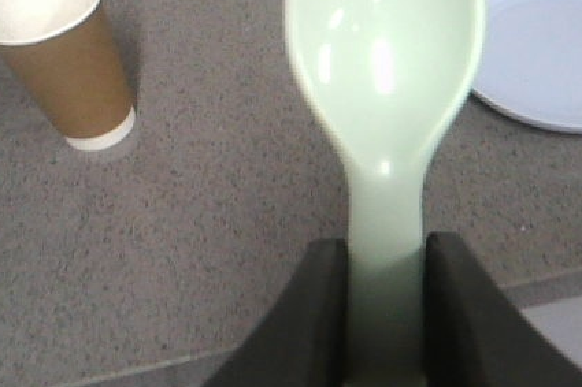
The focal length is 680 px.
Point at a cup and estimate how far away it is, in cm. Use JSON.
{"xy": [43, 18], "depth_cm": 52.3}
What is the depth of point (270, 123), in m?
0.566
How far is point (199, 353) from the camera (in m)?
0.436
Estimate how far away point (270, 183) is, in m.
0.524
